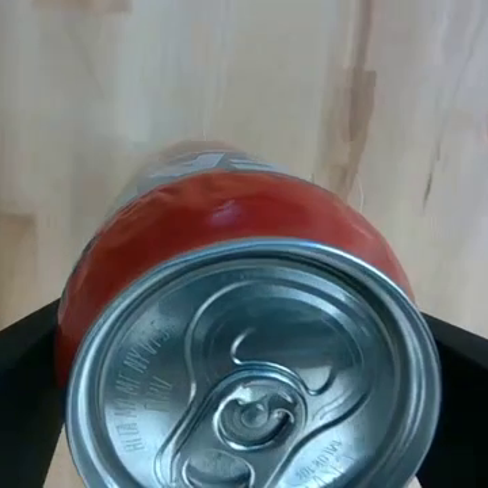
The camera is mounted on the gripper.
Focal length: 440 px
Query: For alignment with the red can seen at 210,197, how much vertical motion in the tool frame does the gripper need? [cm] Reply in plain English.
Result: Go 3.7 cm up.
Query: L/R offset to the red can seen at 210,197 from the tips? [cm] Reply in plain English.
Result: Should be 0.6 cm left.
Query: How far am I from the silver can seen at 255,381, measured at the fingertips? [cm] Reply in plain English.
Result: It's 3.7 cm.
